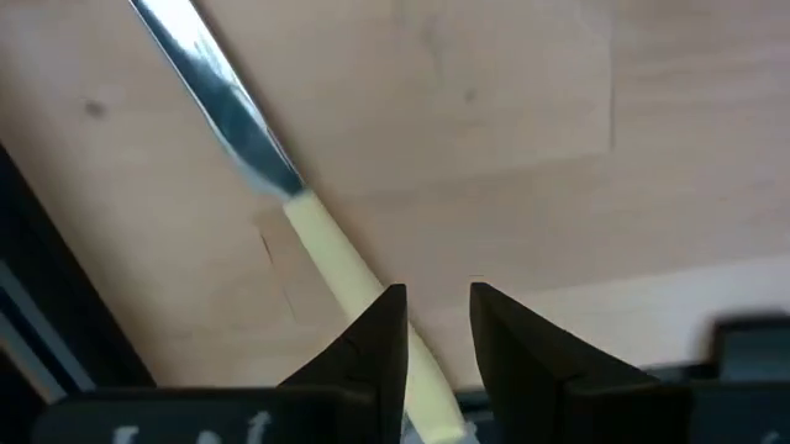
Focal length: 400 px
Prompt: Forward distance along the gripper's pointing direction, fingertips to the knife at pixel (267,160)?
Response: About 36 mm, forward only.

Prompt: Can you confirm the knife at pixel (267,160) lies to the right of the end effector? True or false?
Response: false

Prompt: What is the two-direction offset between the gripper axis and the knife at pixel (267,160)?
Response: Move 54 mm left and 30 mm up.

